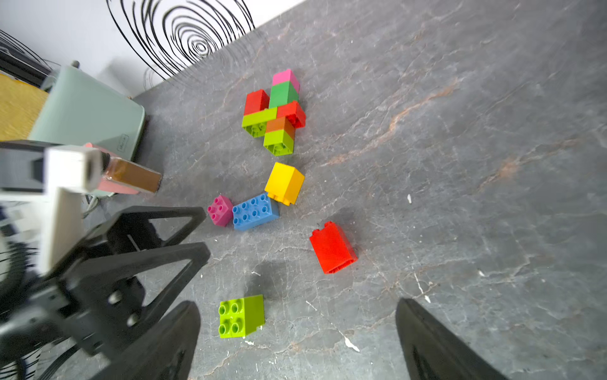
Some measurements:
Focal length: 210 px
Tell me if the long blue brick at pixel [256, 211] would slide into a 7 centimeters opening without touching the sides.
Yes
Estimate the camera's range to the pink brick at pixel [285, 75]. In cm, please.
32.1 centimeters from the camera.
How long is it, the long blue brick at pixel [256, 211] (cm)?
close to 6.6 centimeters
